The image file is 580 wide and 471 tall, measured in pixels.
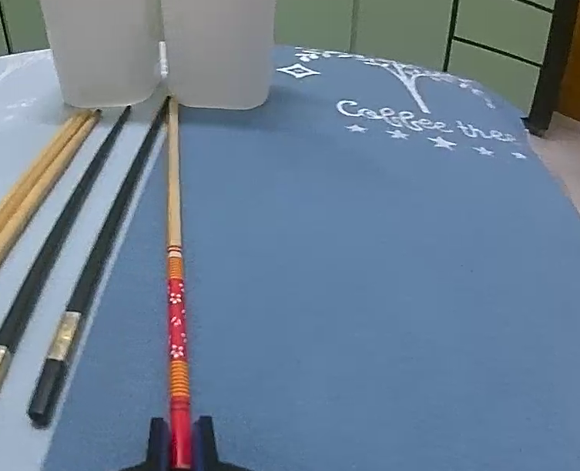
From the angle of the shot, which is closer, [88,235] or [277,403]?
[277,403]

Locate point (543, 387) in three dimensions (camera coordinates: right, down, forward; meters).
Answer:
(0.095, 0.049, 0.148)

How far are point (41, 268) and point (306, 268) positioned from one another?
0.334ft

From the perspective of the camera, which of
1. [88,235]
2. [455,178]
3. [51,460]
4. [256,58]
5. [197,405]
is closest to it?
[51,460]

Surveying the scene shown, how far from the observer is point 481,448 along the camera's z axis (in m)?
0.13

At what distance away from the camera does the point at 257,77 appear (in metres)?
0.29

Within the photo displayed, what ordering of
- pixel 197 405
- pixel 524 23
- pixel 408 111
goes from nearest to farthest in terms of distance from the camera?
pixel 197 405 < pixel 408 111 < pixel 524 23

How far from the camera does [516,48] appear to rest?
155.1 cm

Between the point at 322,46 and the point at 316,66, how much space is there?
61.22 inches

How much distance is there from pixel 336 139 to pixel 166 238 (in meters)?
0.13

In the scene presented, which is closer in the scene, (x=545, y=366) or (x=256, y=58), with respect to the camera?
(x=545, y=366)

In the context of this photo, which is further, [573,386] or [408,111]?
[408,111]

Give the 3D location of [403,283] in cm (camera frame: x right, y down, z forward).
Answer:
(4.4, 1.7, 18.0)

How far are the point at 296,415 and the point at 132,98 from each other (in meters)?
0.24

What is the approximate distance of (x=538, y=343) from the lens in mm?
165

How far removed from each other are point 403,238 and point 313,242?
42mm

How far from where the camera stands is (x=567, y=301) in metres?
0.19

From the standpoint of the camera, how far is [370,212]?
0.706ft

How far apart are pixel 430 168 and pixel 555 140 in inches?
74.14

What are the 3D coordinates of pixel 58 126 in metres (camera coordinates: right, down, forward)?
(-0.141, -0.074, 0.268)

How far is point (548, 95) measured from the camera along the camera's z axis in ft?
5.27

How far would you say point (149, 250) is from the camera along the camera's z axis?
0.588ft

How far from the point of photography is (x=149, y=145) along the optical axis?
0.25m
